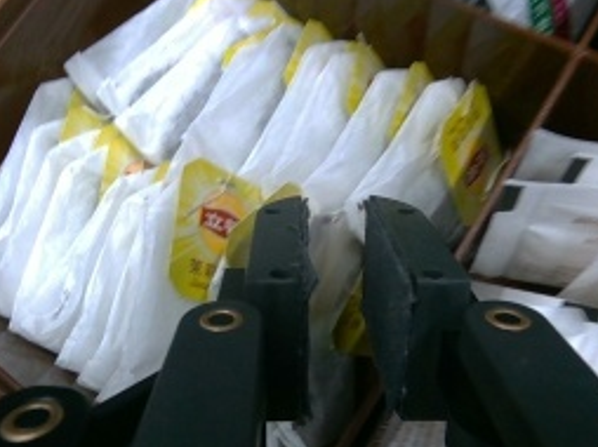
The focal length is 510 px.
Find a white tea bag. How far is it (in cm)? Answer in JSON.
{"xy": [50, 302], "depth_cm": 13.4}
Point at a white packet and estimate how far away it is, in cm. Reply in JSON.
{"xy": [45, 109], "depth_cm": 14.6}
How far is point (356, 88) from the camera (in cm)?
14.2
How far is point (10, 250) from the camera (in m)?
0.136
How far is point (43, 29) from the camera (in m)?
0.140
